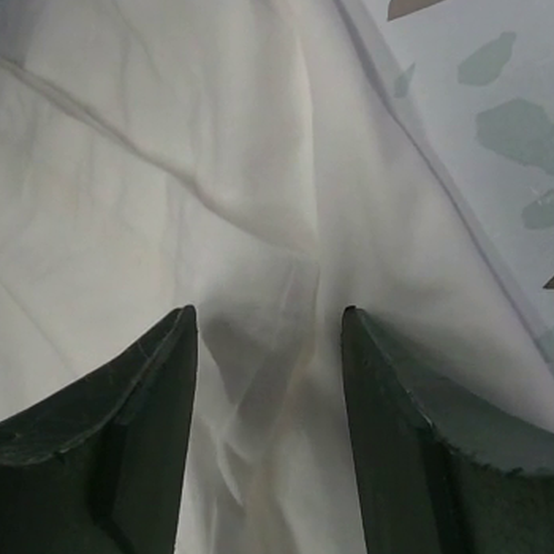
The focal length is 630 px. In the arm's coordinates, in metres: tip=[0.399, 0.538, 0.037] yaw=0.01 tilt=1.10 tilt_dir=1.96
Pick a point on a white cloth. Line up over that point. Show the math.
White cloth: at (178, 140)
Spot straight below the gripper: (281, 323)
Offset right in the picture ≈ -0.038 m
Offset up in the picture ≈ 0.053 m
Picture right, in the arm's axes = (cos(yaw), sin(yaw)) = (cos(0.01), sin(0.01)) = (1.000, 0.010)
Picture up, in the arm's axes = (-sin(yaw), cos(yaw)) = (-0.010, 1.000)
Move = offset right × picture right + offset up × picture up = -0.038 × (1.000, 0.010) + 0.053 × (-0.010, 1.000) = (-0.039, 0.053) m
Goal = tip + move = (0.399, 0.538) + (-0.039, 0.053) = (0.360, 0.591) m
Distance to move = √((-0.039)² + 0.053²) = 0.066 m
Lined up to begin with (within 0.02 m)? 0.066 ≥ 0.02, so no
